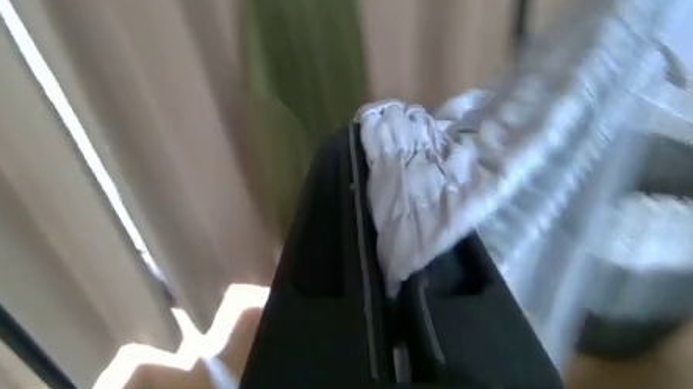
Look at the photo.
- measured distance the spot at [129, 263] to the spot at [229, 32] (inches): 17
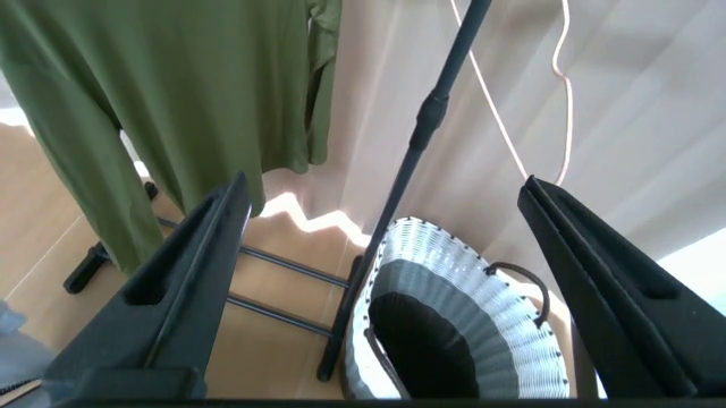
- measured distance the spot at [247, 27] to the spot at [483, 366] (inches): 34
